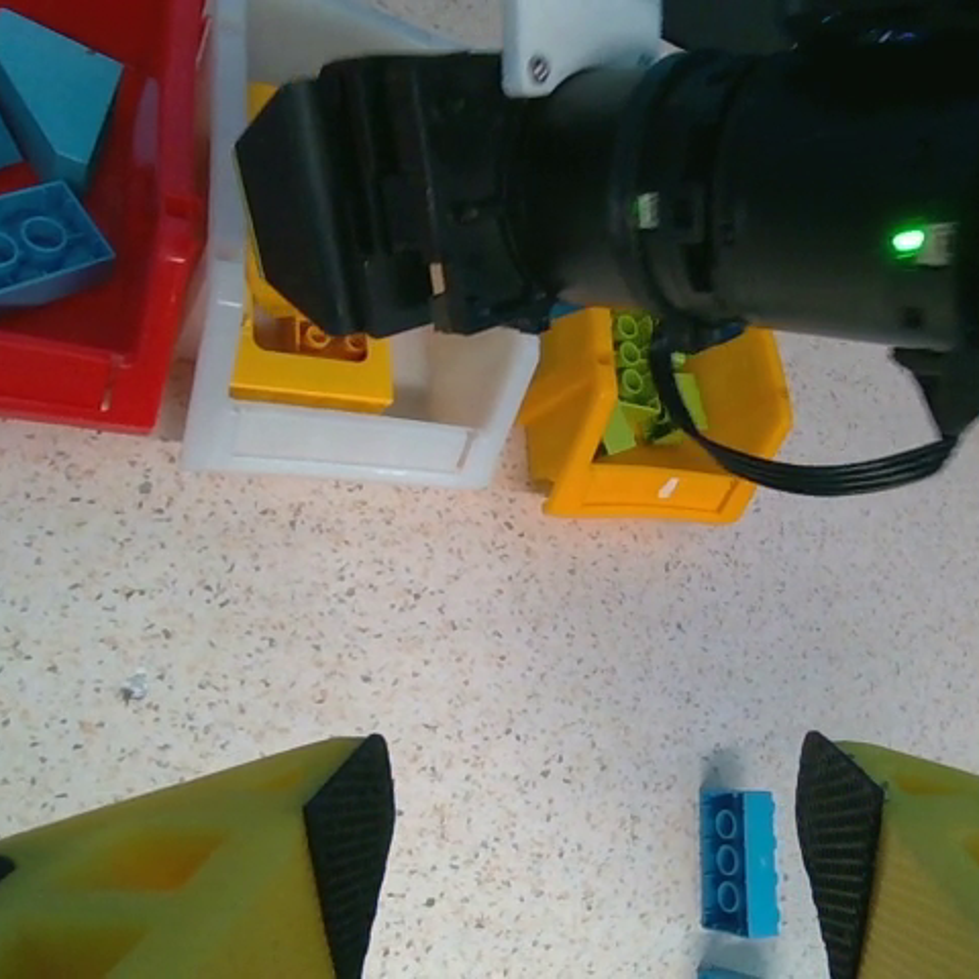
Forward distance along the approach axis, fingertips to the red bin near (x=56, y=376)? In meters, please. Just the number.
0.165
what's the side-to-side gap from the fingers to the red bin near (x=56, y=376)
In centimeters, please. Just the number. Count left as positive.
17.1
